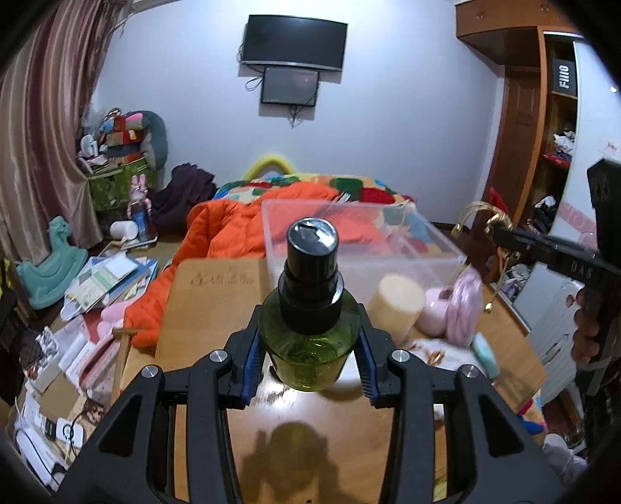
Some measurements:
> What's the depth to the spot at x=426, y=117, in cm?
roughly 166.7 centimeters
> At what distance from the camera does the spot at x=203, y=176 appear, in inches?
roughly 41.7 inches
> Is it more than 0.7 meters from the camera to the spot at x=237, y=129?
yes
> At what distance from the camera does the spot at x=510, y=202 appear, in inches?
roughly 63.7 inches
